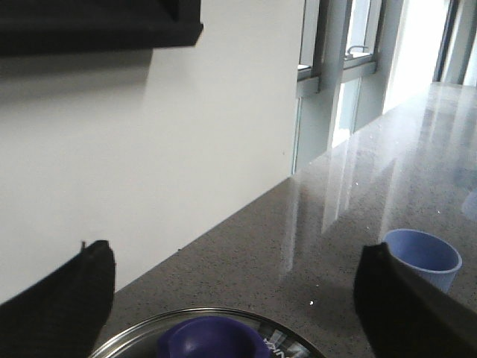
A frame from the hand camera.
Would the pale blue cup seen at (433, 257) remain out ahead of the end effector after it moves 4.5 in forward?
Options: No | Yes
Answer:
Yes
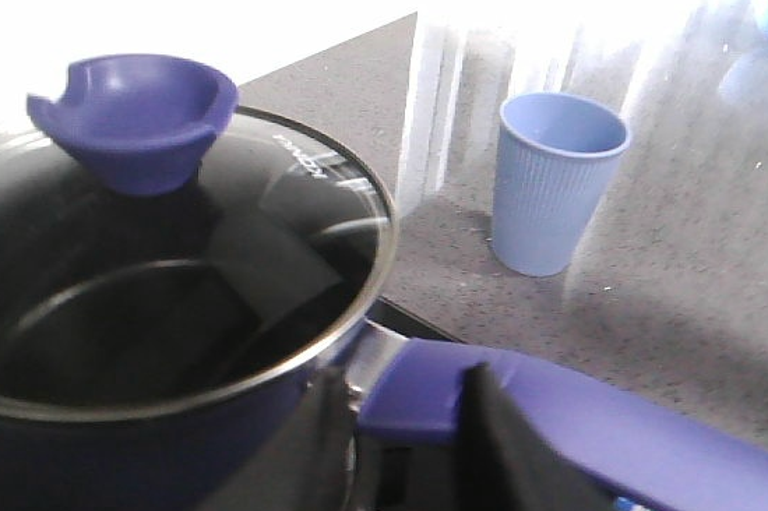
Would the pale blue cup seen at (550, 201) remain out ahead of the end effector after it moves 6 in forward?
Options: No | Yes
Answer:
Yes
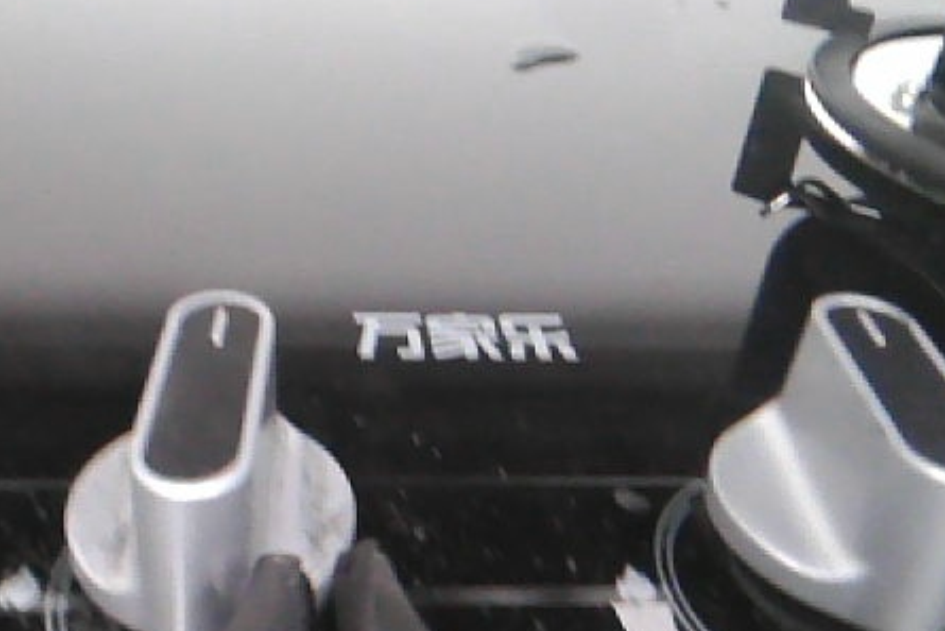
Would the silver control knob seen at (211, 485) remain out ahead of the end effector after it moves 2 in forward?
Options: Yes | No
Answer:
No
